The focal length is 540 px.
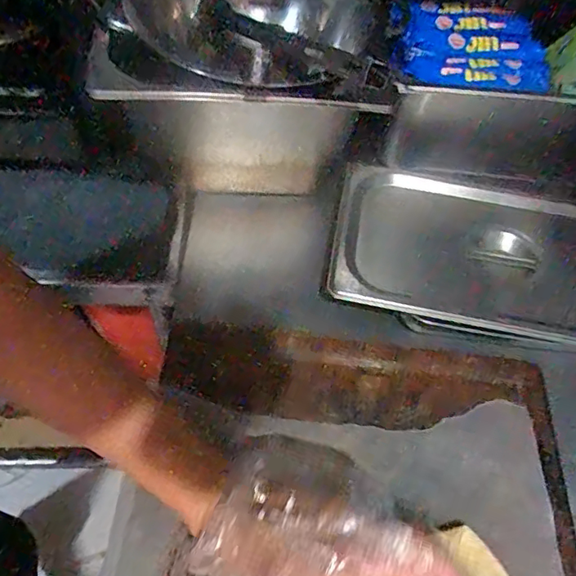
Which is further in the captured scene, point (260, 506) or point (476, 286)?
point (476, 286)

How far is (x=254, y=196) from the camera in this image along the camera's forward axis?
575mm

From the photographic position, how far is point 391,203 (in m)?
0.533

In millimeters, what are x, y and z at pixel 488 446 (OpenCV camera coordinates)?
(143, 113, 385)

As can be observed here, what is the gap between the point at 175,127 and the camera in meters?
0.512

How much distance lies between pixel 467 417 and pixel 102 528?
0.955m

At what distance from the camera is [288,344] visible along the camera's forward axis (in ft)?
1.416

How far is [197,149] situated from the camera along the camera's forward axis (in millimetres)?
518

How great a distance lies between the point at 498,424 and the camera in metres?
0.397

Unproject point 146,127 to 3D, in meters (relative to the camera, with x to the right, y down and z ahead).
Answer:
(-0.138, -0.158, 0.522)

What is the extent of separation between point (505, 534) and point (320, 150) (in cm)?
37.9

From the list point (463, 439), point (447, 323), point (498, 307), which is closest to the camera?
point (463, 439)

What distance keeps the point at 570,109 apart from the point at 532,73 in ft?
0.241

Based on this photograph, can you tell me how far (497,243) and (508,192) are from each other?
6.8 centimetres

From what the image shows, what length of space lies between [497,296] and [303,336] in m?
0.209

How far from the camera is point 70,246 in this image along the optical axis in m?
0.579

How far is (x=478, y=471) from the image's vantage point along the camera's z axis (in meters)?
0.377

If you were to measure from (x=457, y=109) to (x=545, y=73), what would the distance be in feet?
0.426

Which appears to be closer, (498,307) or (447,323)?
(447,323)

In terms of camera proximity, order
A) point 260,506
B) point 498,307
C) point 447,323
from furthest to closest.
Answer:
1. point 498,307
2. point 447,323
3. point 260,506

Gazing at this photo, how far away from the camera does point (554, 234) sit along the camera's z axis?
20.49 inches

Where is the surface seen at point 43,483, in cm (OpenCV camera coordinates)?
(-50.0, 39.9, 110.9)

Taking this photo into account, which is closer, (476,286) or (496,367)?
(496,367)
